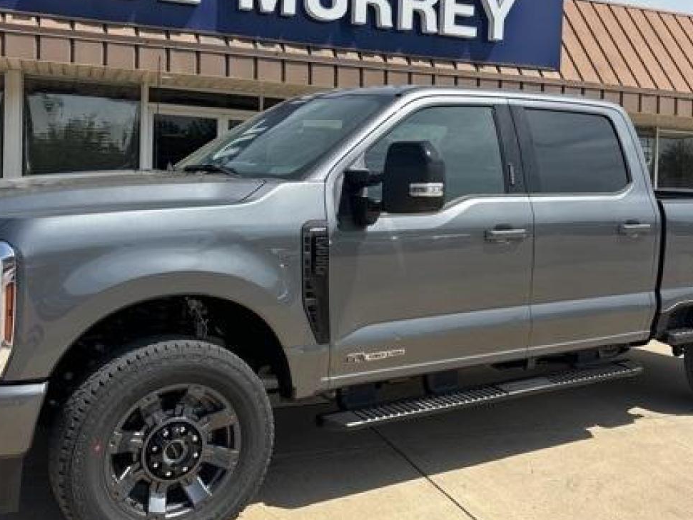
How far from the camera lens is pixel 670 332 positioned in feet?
17.0

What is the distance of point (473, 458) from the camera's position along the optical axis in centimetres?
459

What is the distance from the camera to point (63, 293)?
3057mm

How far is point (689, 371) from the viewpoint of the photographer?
5583 mm

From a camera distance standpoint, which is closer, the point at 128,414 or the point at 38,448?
the point at 128,414

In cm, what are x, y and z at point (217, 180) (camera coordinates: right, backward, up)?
(-59, -371, 36)

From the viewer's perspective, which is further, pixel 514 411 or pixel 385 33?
pixel 385 33

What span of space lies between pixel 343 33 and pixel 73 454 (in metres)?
7.50

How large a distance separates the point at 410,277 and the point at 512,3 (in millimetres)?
7858

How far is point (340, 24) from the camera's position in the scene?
966 cm

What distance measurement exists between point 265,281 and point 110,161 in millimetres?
7353

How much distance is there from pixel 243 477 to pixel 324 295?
0.85 metres

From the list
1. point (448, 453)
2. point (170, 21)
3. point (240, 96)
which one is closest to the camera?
point (448, 453)

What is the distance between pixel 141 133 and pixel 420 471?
7.13m

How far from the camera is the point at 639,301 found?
487 cm

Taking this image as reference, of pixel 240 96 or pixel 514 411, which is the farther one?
pixel 240 96

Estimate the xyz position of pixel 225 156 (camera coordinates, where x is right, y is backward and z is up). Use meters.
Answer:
(-0.65, -4.36, 0.56)

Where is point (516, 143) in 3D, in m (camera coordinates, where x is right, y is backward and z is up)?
(0.94, -4.46, 0.64)

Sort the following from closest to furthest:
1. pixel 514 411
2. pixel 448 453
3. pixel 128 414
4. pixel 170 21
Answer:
pixel 128 414, pixel 448 453, pixel 514 411, pixel 170 21

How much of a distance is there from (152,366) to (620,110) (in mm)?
3465

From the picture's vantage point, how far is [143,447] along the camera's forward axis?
3.32m

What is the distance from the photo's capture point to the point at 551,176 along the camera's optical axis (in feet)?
14.9

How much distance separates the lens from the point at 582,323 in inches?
181
